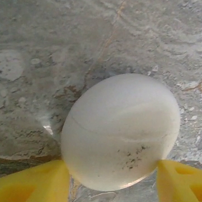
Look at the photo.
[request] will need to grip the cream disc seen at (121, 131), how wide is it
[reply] 4.7 cm, roughly.
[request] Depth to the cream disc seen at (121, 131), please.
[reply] That's 7.4 cm.
